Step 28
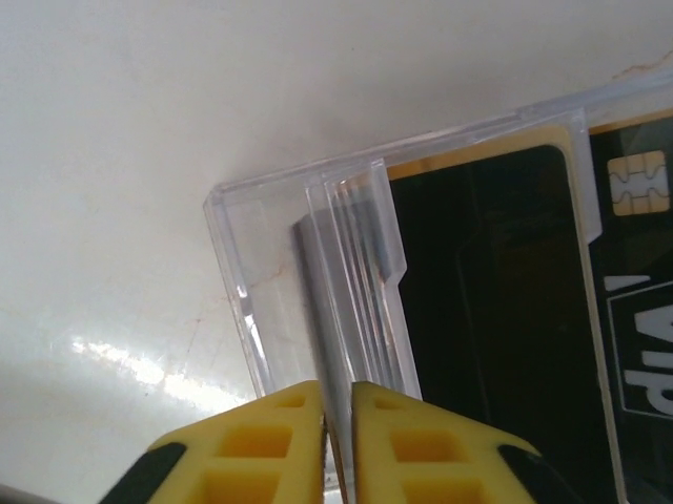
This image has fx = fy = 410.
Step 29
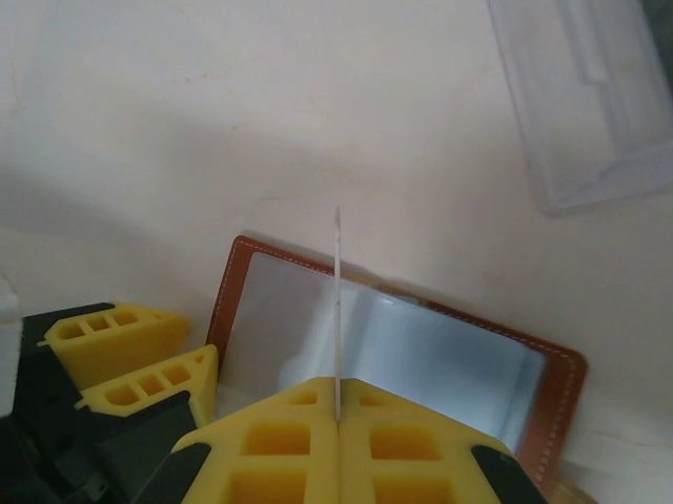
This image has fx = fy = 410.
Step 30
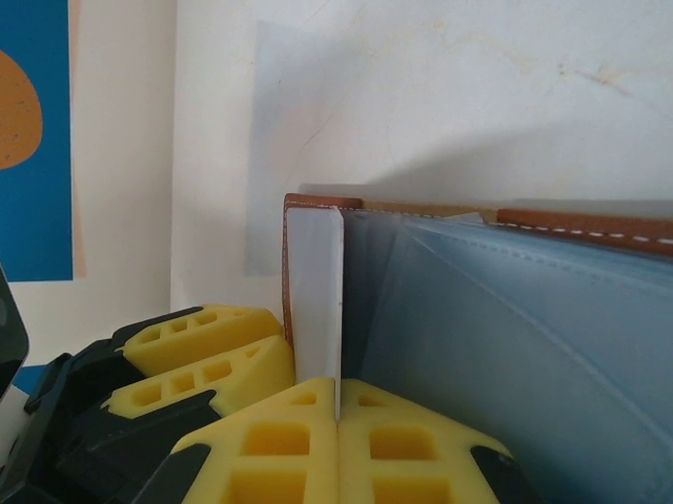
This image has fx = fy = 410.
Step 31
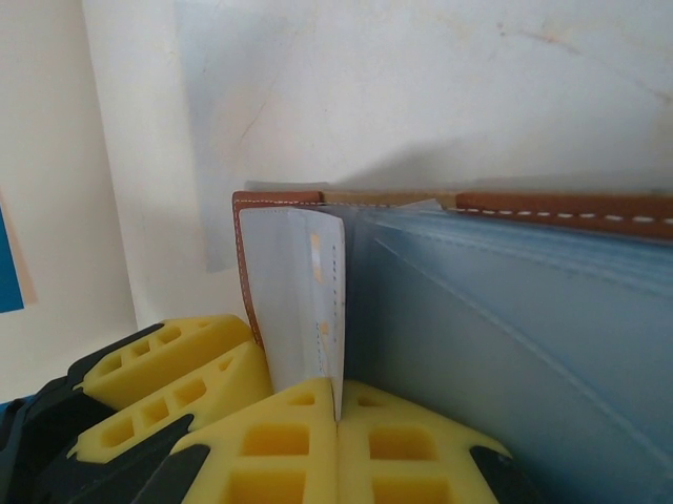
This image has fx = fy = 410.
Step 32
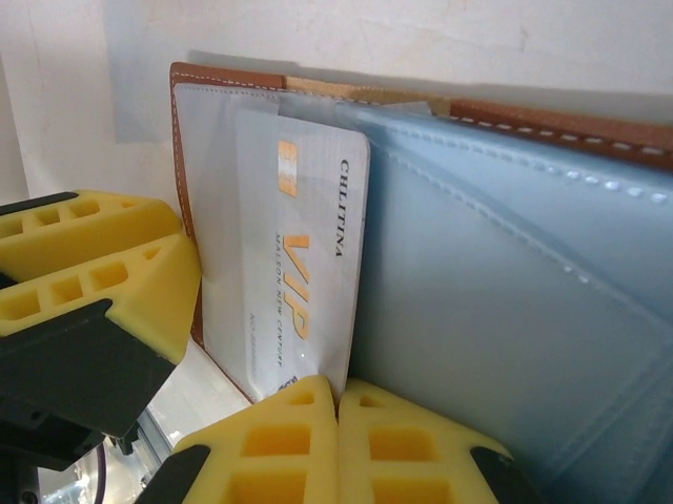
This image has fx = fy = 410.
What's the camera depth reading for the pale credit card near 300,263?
Roughly 9.0 centimeters

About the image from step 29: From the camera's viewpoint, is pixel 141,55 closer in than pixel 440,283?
Nope

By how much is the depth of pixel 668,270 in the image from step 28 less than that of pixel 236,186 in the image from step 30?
17.7 centimeters

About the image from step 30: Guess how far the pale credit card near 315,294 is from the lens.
Roughly 13.4 centimeters

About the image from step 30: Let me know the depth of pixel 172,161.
Roughly 62.6 centimeters

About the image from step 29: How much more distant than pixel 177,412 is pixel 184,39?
Roughly 8.7 centimeters

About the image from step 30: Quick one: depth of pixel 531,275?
Roughly 6.8 centimeters

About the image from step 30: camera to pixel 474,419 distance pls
Roughly 8.0 centimeters

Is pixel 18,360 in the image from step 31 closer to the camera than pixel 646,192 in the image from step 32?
Nope

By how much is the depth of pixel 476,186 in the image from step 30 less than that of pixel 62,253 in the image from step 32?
6.0 centimeters

